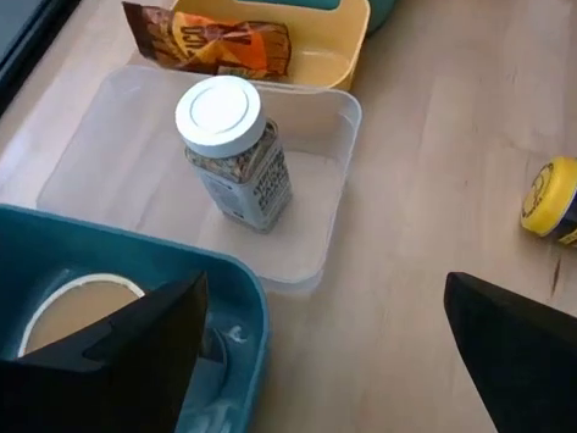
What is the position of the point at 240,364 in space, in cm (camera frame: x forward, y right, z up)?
(25.1, -3.1, -9.5)

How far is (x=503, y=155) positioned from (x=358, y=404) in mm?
204

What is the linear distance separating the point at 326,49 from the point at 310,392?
273mm

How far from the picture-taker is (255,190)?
0.766ft

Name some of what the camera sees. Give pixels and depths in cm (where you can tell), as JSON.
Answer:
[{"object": "white-lidded jar", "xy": [232, 155], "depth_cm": 20.2}, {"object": "brown-orange packet", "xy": [216, 40], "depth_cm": 29.8}, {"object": "tan-lidded jar", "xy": [82, 316]}]

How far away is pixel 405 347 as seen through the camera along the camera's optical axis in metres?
0.25

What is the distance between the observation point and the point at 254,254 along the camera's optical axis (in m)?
0.28

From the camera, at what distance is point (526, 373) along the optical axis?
74mm

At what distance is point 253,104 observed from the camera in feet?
0.66

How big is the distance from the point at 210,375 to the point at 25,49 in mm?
376

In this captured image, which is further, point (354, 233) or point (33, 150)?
point (33, 150)

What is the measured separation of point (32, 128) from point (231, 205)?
238 mm

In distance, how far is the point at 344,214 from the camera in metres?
0.29

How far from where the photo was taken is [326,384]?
245mm

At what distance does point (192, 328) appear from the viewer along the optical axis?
92 millimetres

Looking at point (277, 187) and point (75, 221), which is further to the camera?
point (277, 187)

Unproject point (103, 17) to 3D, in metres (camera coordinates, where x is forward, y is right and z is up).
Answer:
(0.416, -0.198, 0.212)

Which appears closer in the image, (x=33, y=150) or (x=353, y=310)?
(x=353, y=310)
